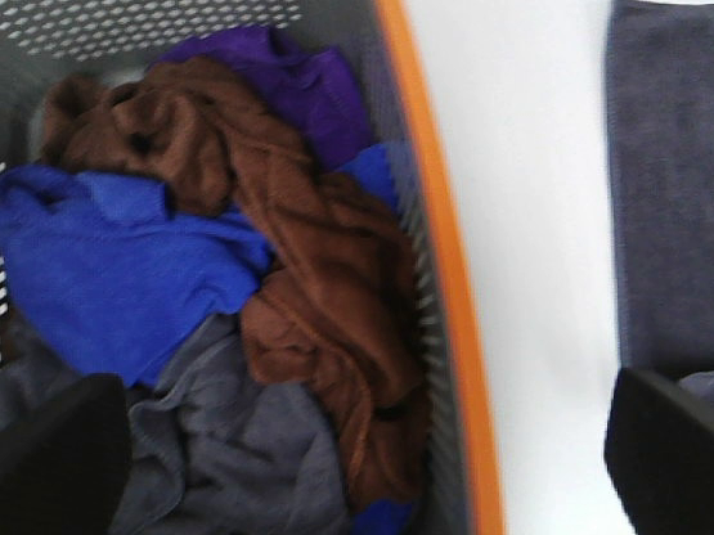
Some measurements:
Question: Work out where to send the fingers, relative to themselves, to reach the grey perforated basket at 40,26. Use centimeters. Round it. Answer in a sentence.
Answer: It's 18 cm left, 6 cm up and 29 cm forward.

